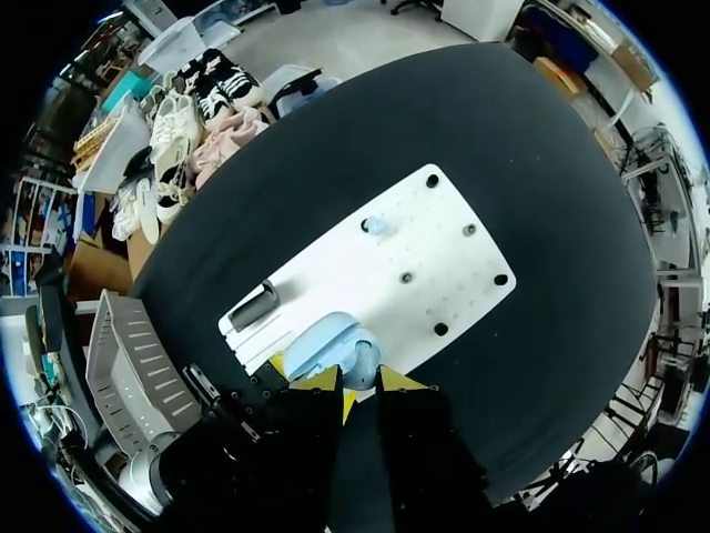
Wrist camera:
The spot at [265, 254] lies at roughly 23.6 centimeters from the camera.
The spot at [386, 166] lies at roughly 22.8 centimeters from the camera.
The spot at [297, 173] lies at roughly 23.5 centimeters from the camera.
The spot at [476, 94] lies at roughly 21.9 centimeters from the camera.
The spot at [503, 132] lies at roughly 21.7 centimeters from the camera.
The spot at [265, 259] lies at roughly 23.6 centimeters from the camera.
